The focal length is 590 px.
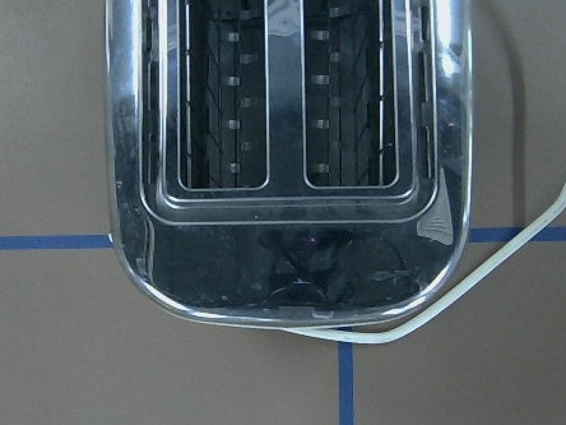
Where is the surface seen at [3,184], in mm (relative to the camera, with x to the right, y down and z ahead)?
(-208, -21, 431)

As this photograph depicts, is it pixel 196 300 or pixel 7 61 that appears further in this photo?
pixel 7 61

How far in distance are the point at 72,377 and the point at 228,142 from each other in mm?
213

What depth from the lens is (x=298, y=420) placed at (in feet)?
1.339

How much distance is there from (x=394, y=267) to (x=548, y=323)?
22.8 centimetres

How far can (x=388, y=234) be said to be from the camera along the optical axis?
240 mm

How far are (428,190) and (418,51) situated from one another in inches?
2.31

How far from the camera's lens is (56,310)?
1.377ft

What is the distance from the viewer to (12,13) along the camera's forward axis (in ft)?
1.461

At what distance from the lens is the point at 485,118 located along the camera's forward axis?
1.410ft

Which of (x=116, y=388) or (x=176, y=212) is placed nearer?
(x=176, y=212)

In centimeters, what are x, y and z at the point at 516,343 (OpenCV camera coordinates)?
(16.0, 9.0, 41.2)

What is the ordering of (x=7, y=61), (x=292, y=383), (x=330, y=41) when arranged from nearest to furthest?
(x=330, y=41)
(x=292, y=383)
(x=7, y=61)

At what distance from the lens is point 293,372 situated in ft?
1.353

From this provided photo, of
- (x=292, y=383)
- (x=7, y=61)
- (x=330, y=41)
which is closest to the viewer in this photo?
(x=330, y=41)

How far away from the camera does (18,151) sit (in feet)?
1.422

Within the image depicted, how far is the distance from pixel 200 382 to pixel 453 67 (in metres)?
0.274

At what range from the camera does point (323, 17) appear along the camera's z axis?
0.343 metres

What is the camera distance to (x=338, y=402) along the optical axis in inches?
16.11

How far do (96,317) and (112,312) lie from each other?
13 millimetres

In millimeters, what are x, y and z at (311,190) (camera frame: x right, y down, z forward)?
(12, -9, 242)

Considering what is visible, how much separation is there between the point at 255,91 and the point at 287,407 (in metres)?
0.218
